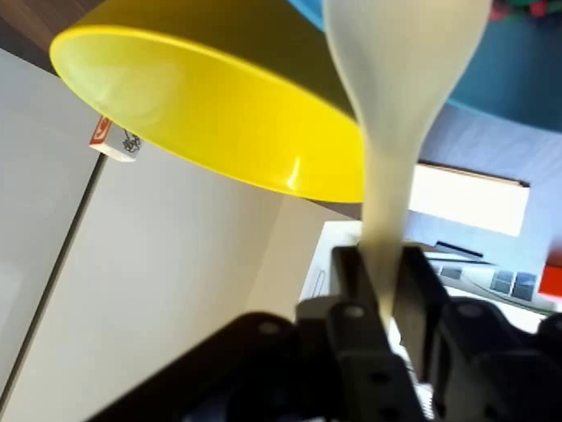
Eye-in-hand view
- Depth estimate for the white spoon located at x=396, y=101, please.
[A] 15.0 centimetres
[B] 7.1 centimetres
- [A]
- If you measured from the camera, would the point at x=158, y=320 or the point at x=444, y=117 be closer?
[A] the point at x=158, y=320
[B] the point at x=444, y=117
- [B]
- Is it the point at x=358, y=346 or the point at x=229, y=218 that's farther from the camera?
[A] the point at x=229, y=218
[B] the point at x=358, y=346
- [A]
